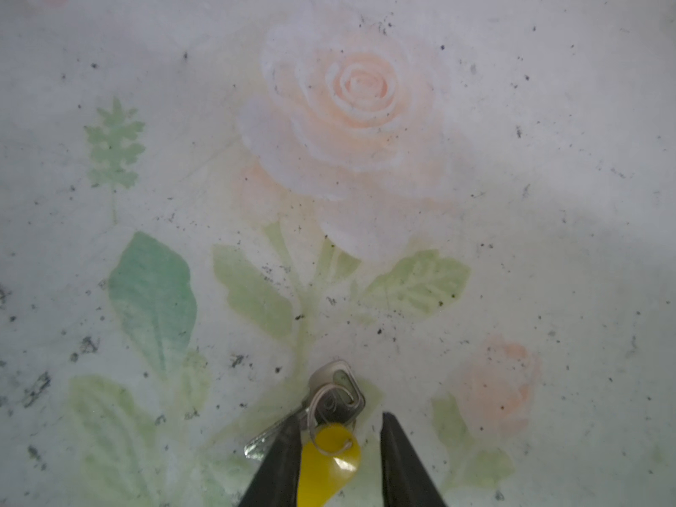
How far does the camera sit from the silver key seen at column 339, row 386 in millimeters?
123 millimeters
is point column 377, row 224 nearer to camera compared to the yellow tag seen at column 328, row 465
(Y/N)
N
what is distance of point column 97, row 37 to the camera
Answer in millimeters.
123 millimeters
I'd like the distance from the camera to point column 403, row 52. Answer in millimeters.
149 millimeters
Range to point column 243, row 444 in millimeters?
114 millimeters
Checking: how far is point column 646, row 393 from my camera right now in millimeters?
153 millimeters
